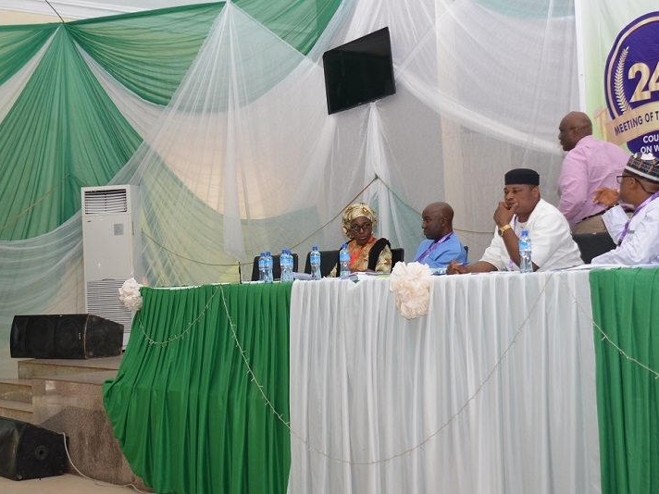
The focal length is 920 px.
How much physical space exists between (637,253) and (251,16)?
415 centimetres

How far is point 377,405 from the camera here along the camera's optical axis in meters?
3.57

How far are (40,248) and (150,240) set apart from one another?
111 cm

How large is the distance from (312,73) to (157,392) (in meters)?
3.05

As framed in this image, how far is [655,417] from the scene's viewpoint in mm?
2775

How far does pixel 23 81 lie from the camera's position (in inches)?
320

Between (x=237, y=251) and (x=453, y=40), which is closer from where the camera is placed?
(x=453, y=40)

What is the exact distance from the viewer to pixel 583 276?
2947 millimetres

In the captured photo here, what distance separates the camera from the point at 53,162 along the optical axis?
8.47 metres

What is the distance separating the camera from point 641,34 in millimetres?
4971

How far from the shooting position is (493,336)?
124 inches

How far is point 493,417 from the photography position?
314 cm

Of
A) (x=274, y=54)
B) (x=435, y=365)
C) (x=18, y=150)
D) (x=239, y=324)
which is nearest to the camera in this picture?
(x=435, y=365)

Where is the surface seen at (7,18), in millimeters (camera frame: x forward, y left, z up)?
(9551, 3373, 2404)

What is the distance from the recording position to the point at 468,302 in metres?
3.25

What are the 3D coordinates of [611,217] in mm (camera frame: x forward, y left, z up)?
(4484, -1348, 140)

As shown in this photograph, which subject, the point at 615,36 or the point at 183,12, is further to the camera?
the point at 183,12

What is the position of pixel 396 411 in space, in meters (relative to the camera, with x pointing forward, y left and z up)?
(3.47, -0.25, -0.61)

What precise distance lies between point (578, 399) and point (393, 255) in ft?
9.84

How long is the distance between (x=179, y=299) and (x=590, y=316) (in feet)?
8.11

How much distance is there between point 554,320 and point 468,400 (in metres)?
0.43

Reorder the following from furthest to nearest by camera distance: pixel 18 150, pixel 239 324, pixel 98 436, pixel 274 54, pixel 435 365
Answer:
pixel 18 150, pixel 274 54, pixel 98 436, pixel 239 324, pixel 435 365

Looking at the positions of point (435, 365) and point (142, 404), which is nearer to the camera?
point (435, 365)
